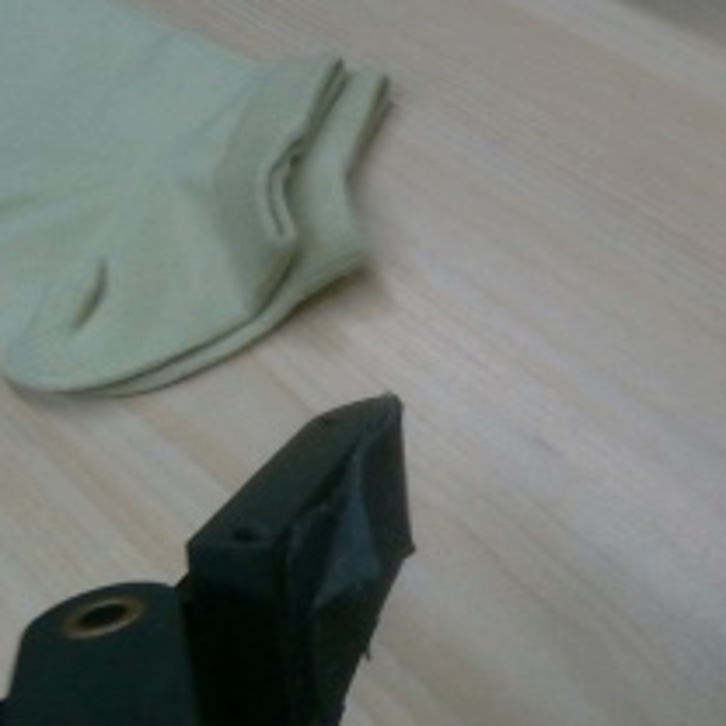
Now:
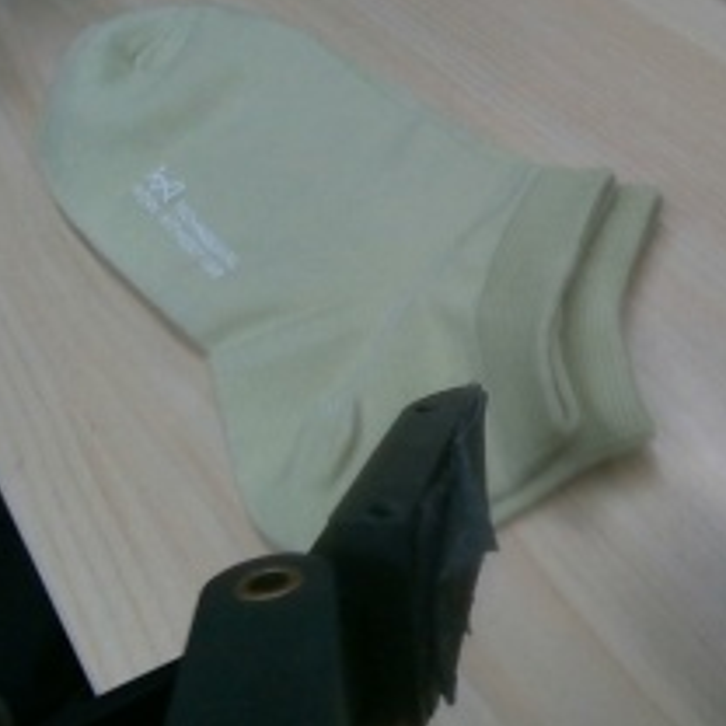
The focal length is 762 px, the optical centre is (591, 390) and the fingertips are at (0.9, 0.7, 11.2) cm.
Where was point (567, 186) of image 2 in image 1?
[299, 72]
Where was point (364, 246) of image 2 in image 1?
[111, 138]
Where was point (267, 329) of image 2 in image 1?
[14, 216]
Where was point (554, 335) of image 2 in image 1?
[278, 178]
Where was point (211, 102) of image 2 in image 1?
out of view
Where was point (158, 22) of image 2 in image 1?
out of view
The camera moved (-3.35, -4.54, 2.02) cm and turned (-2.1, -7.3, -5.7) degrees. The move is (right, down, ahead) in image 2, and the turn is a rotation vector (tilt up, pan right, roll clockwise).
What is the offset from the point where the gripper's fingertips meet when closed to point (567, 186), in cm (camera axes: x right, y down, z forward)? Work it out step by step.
Same point in image 1: (299, 72)
Lens distortion: small
Corrected for the turn = (299, 72) rotated by (2.1, 7.3, 5.7) degrees = (435, 29)
Disparity in y = 29 − 186 = -157 px
Pixels from centre = 29 − 390 = -361 px
Depth = (focal length × move down − pixels from centre × move ahead) ÷ disparity = (762 × (-4.54) − (-361) × 2.02) ÷ (-157) = (-3459.48 − (-729.22)) ÷ (-157) = -2730.26 ÷ (-157) = 17.4 cm
Right of the camera = (x − centre x) × depth ÷ focal length = (567 − 591) × 17.4 ÷ 762 = -0.5 cm
Down from the camera = (y − centre y) × depth ÷ focal length = (186 − 390) × 17.4 ÷ 762 = -4.7 cm
Offset = (right, down, depth) − fingertips = (-0.5, -4.7, 17.4) − (0.9, 0.7, 11.2) = (-1.4, -5.4, 6.2) cm
Between the fingers? no
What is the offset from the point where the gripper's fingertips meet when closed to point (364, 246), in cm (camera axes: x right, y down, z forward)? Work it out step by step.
Same point in image 1: (111, 138)
Lens distortion: small
Corrected for the turn = (111, 138) rotated by (2.1, 7.3, 5.7) degrees = (258, 85)
Disparity in y = 85 − 246 = -161 px
Pixels from centre = 85 − 390 = -305 px
Depth = (focal length × move down − pixels from centre × move ahead) ÷ disparity = (762 × (-4.54) − (-305) × 2.02) ÷ (-161) = (-3459.48 − (-616.1)) ÷ (-161) = -2843.38 ÷ (-161) = 17.7 cm
Right of the camera = (x − centre x) × depth ÷ focal length = (364 − 591) × 17.7 ÷ 762 = -5.3 cm
Down from the camera = (y − centre y) × depth ÷ focal length = (246 − 390) × 17.7 ÷ 762 = -3.3 cm
Offset = (right, down, depth) − fingertips = (-5.3, -3.3, 17.7) − (0.9, 0.7, 11.2) = (-6.2, -4.0, 6.5) cm
Between the fingers? no
